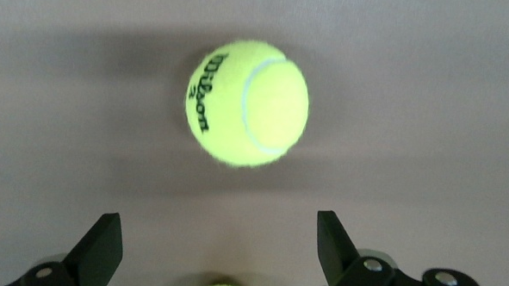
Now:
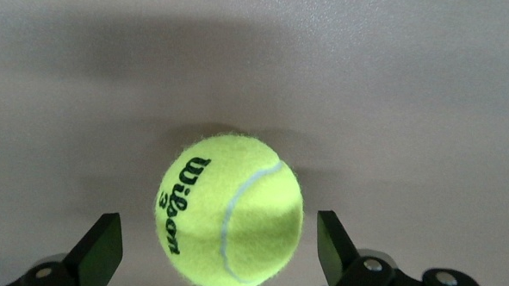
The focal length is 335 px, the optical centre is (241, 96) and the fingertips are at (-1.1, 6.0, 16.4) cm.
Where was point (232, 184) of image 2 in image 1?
[247, 67]
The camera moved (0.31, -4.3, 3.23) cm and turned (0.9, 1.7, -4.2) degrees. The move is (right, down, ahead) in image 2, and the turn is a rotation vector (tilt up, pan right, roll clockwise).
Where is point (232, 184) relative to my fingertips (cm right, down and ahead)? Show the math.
Same point in image 1: (247, 67)
Lens distortion: small
Without the rotation = (247, 67) rotated by (-0.9, -1.7, 4.2) degrees = (239, 72)
Disparity in y = 72 - 184 = -112 px
Pixels from centre = 72 - 96 = -24 px
Depth = (focal length * move down - pixels from centre * move ahead) / disparity = (335 * (-4.3) - (-24) * 3.23) / (-112) = (-1440.5 - (-77.52)) / (-112) = -1362.98 / (-112) = 12.2 cm
Right of the camera = (x - centre x) * depth / focal length = (232 - 241) * 12.2 / 335 = -0.3 cm
Down from the camera = (y - centre y) * depth / focal length = (184 - 96) * 12.2 / 335 = 3.2 cm
From the fingertips = (right, down, depth) - fingertips = (-0.3, 3.2, 12.2) - (-1.1, 6.0, 16.4) = (0.8, -2.8, -4.2) cm
Is that point where the fingertips would close? no
